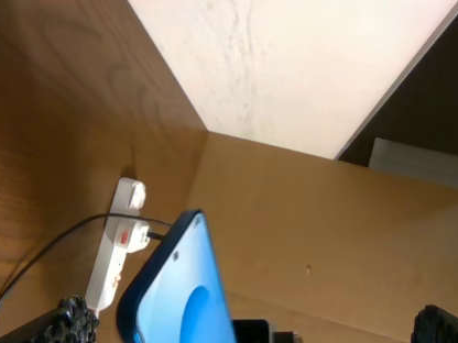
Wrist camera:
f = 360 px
In the gripper's forward direction, the gap from the tips to the phone near x=174, y=320 measures 34 millimeters.
The lateral shift required before the jaws line up with the phone near x=174, y=320 is 30 millimeters to the left.
